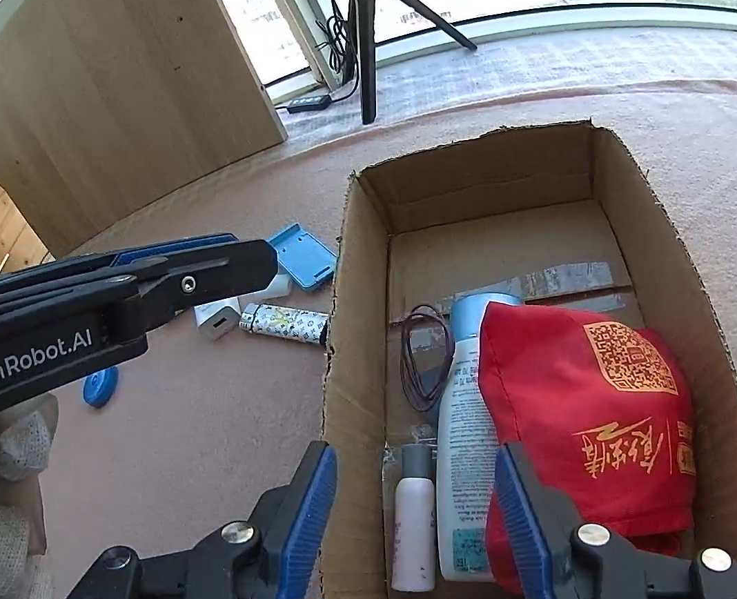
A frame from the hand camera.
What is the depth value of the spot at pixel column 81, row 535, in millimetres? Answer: 279mm from the camera.
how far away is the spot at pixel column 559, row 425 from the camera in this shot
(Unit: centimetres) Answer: Estimated at 12.9cm.
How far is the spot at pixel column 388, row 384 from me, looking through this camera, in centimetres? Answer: It's roughly 24.4cm from the lens.
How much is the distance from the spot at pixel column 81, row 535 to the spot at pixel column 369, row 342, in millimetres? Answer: Approximately 328mm.
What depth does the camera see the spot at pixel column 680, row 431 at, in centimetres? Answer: Estimated at 12.9cm.
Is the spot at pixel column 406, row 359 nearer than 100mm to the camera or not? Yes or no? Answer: no
